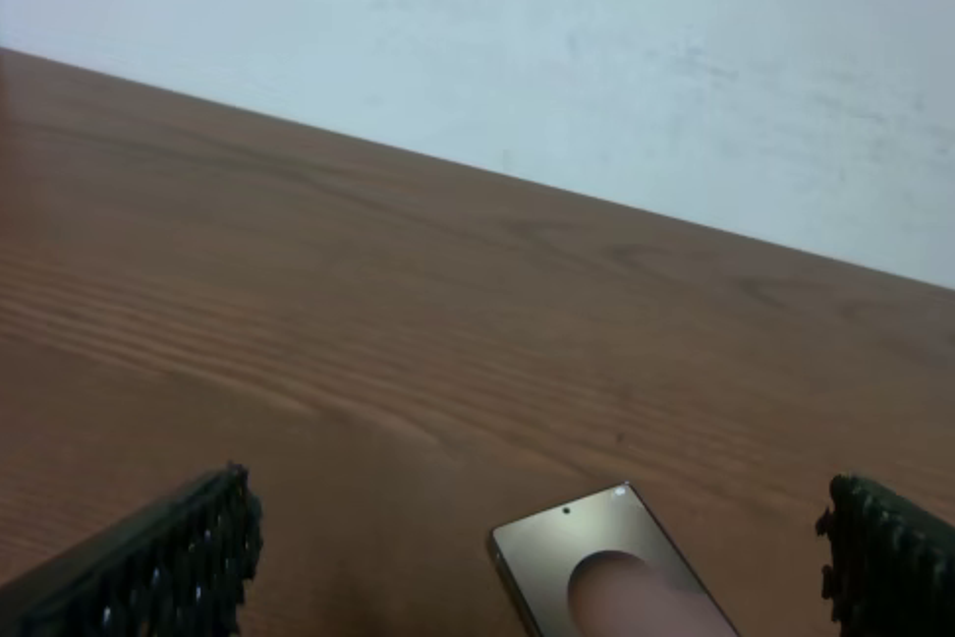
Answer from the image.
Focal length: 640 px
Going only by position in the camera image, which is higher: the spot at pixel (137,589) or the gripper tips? The gripper tips.
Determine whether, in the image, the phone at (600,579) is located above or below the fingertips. Below.
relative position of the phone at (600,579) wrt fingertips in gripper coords 0.8 inches to the right, then 6.1 inches down, then 4.4 inches forward.
